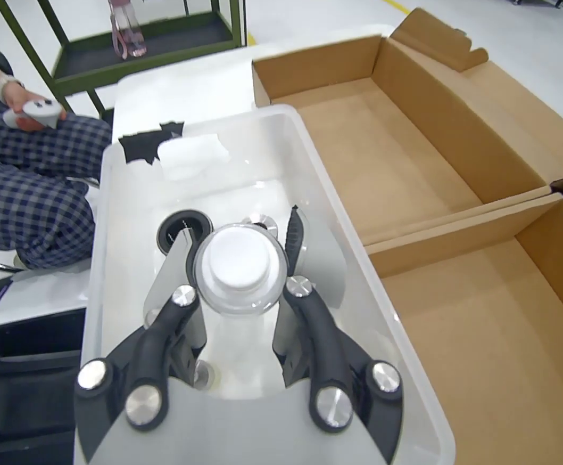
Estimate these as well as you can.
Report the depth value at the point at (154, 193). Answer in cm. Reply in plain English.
Depth: 29.4 centimetres.
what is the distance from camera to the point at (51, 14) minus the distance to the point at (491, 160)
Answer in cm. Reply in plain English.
by 45.0 centimetres
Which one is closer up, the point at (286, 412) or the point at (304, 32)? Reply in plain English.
the point at (286, 412)
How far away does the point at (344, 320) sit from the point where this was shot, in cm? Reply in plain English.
I'd estimate 23.2 centimetres.
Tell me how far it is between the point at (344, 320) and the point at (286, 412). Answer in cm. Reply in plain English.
~18.5 centimetres
